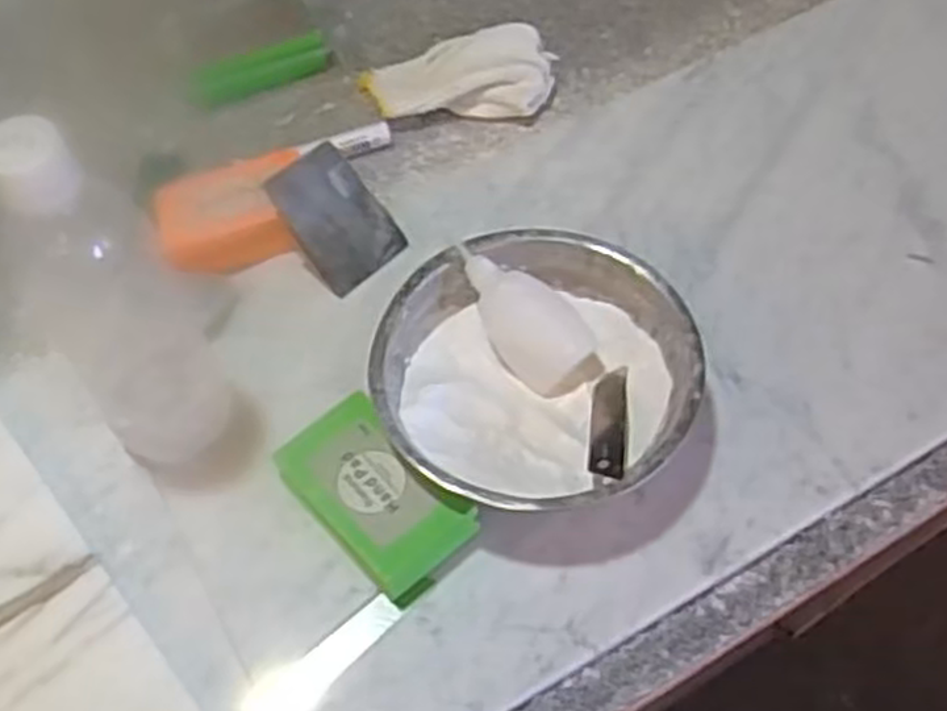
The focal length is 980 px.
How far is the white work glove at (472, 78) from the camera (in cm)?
67.0
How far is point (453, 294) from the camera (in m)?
0.489
